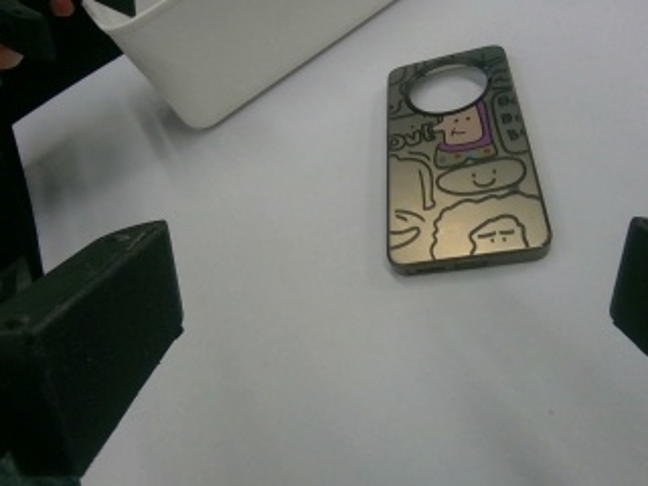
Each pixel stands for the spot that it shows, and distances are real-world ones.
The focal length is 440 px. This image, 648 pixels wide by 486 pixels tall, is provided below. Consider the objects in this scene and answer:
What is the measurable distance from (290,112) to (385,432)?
241 millimetres

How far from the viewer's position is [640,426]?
5.86 inches

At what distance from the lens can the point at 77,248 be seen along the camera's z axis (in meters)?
0.333

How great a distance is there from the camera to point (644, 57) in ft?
0.802

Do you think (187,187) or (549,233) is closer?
(549,233)

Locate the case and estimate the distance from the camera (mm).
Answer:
(462, 154), 236 mm

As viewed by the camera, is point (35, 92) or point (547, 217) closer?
point (547, 217)

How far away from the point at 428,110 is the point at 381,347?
6.42 inches

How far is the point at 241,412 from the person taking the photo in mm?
212

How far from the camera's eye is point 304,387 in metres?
0.207

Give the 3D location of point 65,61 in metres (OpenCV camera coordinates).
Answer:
(-0.292, -0.206, 0.526)

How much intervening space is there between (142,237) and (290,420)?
152 mm

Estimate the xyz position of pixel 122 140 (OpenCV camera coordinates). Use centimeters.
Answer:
(-17.4, -8.9, 39.9)

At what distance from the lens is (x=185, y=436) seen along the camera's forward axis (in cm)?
21.6

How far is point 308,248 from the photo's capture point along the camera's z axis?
0.834ft

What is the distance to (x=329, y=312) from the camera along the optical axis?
22.5 centimetres

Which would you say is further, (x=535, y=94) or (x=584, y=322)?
(x=535, y=94)

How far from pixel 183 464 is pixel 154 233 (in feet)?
0.566
